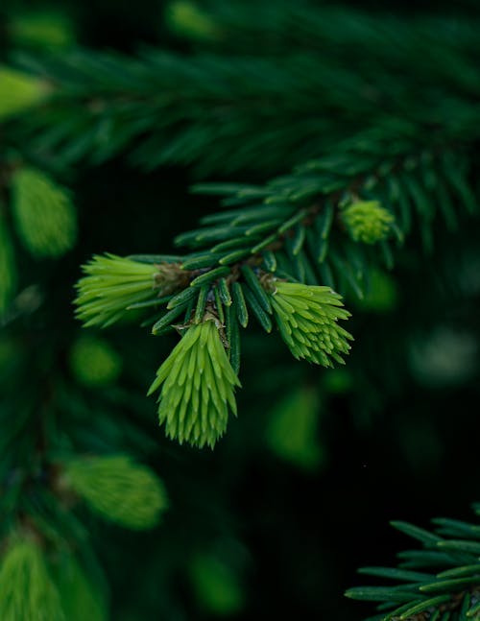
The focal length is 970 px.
- length of the evergreen sprig seen at column 197, row 386: 30 mm
- true width of the evergreen sprig seen at column 197, row 386: 18 mm
- the evergreen sprig seen at column 197, row 386 observed depth: 219 mm
